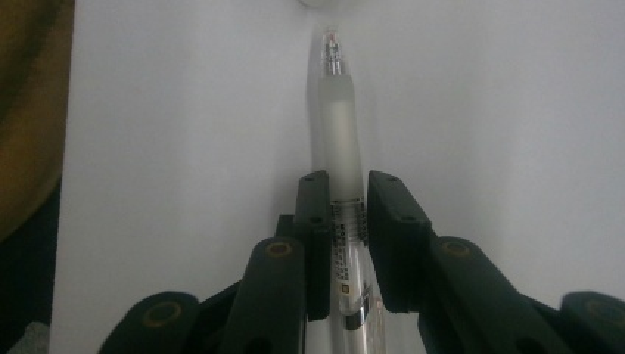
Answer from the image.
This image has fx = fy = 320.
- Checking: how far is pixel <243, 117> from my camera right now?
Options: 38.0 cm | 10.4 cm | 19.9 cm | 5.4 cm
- 10.4 cm
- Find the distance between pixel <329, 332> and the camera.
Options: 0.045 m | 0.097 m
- 0.097 m
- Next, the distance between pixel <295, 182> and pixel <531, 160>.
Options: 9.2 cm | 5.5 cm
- 9.2 cm
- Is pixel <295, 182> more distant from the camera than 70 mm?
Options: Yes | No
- Yes
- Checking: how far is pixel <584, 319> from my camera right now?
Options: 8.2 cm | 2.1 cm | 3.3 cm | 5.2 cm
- 5.2 cm
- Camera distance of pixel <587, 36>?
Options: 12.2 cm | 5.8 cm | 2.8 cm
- 12.2 cm
